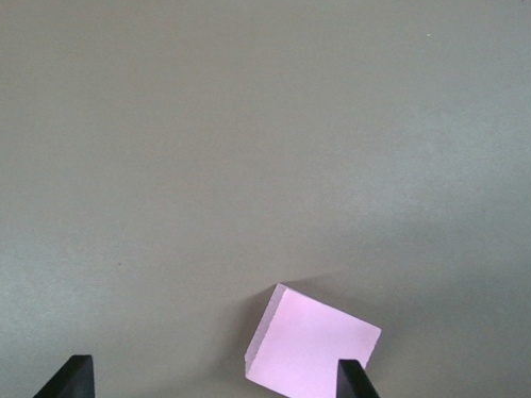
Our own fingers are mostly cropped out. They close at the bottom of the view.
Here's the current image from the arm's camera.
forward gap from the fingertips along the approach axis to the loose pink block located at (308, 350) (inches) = 3
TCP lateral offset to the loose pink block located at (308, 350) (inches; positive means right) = 2
